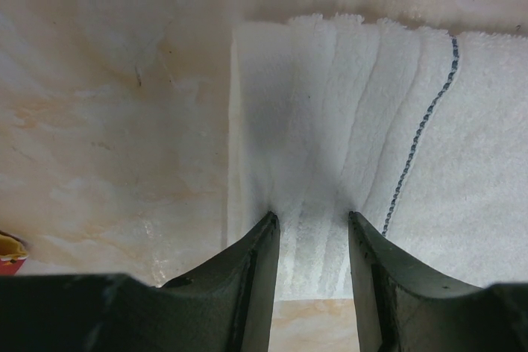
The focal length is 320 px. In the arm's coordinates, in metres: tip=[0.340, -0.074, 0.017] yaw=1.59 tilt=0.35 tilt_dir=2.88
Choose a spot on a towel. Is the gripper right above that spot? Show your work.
Towel: pixel (438, 130)
Going straight down, the gripper lands at: (312, 214)
Gap right in the picture ≈ 0.053 m
Gap up in the picture ≈ 0.042 m
Picture right, in the arm's axes = (cos(yaw), sin(yaw)) = (cos(1.59), sin(1.59)) = (-0.019, 1.000)
Picture up, in the arm's axes = (-sin(yaw), cos(yaw)) = (-1.000, -0.019)
Move = gap right * picture right + gap up * picture up = 0.053 * (-0.019, 1.000) + 0.042 * (-1.000, -0.019) = (-0.043, 0.052) m
New position = tip + move = (0.340, -0.074) + (-0.043, 0.052) = (0.297, -0.022) m
Length of the move = sqrt((-0.043)^2 + 0.052^2) = 0.067 m
Lined up (within 0.02 m)? 0.067 >= 0.02, so no
